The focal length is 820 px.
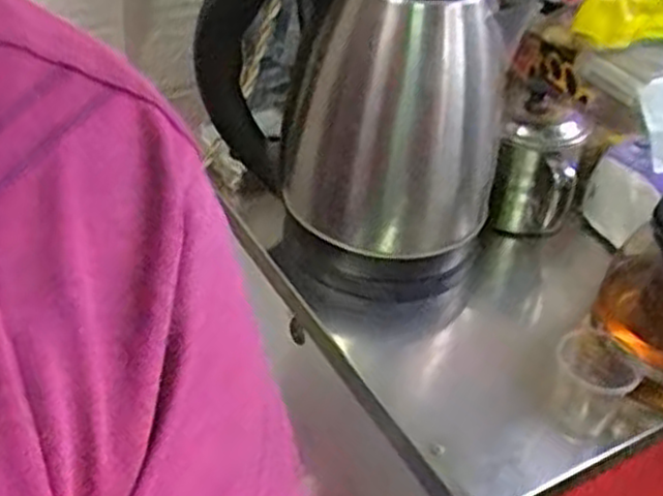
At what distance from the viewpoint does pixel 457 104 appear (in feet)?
1.90

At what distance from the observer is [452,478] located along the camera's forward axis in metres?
0.50

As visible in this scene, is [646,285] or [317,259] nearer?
[646,285]

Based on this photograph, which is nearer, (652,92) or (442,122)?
(442,122)

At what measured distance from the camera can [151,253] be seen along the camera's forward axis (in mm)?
214

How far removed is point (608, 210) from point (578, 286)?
0.07 meters

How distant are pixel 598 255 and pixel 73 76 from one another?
56.0 centimetres

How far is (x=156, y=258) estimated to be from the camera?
0.21 meters

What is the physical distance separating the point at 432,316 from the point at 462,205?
0.09 metres

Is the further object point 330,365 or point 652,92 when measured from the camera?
point 652,92

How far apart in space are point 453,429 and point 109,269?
387mm

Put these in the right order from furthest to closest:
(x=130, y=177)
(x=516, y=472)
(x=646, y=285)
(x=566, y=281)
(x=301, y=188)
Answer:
(x=566, y=281)
(x=301, y=188)
(x=646, y=285)
(x=516, y=472)
(x=130, y=177)

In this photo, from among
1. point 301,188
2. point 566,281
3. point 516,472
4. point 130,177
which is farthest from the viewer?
point 566,281

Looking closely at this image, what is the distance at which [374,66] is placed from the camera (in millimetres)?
566

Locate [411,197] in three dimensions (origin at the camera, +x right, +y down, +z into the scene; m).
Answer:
(0.059, -0.037, 0.614)

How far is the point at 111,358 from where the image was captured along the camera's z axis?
0.21 metres

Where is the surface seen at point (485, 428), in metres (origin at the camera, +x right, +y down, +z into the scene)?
(0.102, 0.119, 0.551)

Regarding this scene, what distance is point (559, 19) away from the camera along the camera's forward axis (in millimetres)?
725

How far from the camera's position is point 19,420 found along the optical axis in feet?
0.62

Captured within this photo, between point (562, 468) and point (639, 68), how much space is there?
1.176 ft

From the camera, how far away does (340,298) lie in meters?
0.63

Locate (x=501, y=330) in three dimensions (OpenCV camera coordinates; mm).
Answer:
(142, 69, 696)
